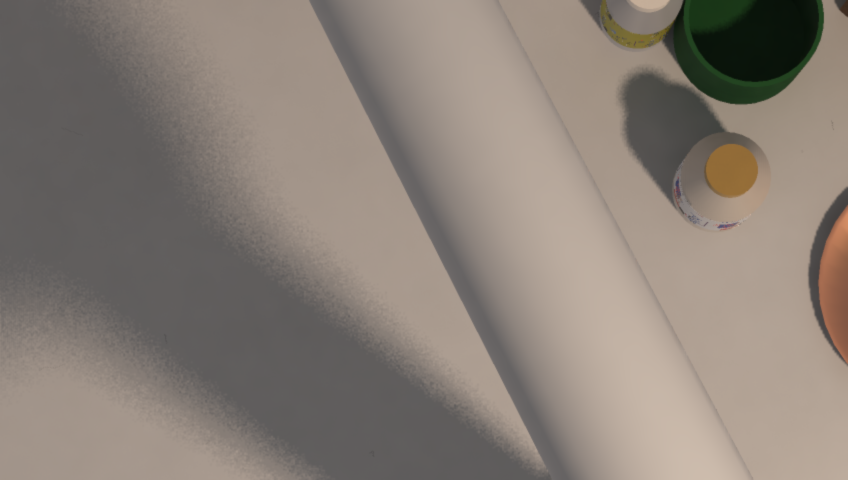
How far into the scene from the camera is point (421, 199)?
60.57 inches

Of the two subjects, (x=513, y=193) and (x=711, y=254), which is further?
(x=711, y=254)

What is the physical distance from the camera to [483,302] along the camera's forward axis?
1.51 meters

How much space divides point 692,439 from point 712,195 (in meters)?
0.57

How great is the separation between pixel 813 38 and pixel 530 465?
1.010 ft

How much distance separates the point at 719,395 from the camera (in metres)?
2.11

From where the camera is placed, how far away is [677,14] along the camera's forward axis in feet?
6.74

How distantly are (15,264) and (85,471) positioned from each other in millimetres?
133

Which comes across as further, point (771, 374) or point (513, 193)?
point (771, 374)

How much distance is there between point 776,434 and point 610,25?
0.877ft

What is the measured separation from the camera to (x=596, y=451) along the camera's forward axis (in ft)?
4.82

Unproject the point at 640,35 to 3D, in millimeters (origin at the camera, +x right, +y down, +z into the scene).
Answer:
(128, -121, 2058)

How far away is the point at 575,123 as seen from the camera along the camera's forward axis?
2124 millimetres

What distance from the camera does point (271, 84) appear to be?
2.12m

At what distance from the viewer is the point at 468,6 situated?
155.2 cm

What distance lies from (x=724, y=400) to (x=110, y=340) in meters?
0.37

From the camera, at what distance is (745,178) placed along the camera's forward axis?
78.97 inches

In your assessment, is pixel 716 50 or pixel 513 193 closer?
pixel 513 193

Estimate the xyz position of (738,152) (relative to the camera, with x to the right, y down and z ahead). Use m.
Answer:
(0.181, -0.050, 2.007)

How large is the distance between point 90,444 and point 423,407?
203 mm

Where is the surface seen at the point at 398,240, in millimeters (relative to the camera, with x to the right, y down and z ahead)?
(-15, 0, 2117)
